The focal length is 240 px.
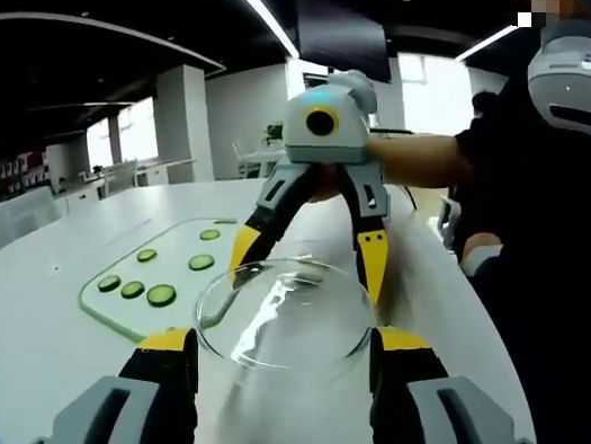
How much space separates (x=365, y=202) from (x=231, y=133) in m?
5.135

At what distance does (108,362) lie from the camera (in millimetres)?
123

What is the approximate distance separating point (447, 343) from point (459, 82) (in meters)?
5.615

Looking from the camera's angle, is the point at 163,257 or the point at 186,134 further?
the point at 186,134

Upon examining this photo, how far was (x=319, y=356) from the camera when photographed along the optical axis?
0.375ft

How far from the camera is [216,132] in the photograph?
188.67 inches

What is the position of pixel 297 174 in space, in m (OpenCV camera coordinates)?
(0.002, -0.044, 0.217)

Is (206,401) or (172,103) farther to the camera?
(172,103)

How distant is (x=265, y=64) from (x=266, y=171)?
3332 millimetres

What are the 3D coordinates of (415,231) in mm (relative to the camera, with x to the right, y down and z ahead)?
(186, 16, 335)

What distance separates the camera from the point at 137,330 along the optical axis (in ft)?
0.520

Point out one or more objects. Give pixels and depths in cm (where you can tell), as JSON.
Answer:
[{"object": "pale green cutting board", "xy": [107, 311], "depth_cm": 17.5}, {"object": "clear glass petri dish", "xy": [285, 317]}, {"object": "long white table", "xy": [17, 334]}]

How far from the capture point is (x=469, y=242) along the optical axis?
47.1 cm

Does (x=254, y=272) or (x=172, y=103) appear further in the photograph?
(x=172, y=103)

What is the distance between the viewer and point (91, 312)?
17.0cm

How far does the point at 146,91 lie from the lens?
13.101 ft

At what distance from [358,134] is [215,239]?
256 mm

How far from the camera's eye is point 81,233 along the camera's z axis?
414mm
